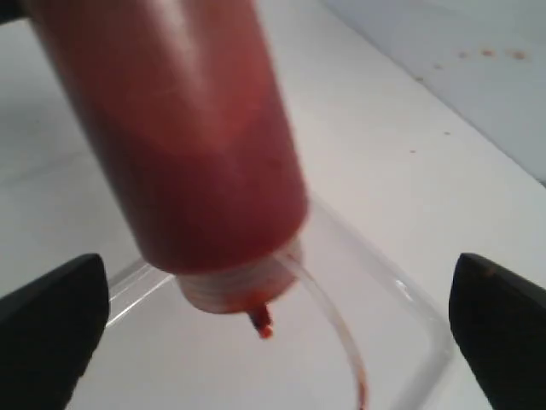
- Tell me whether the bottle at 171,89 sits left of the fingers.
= yes
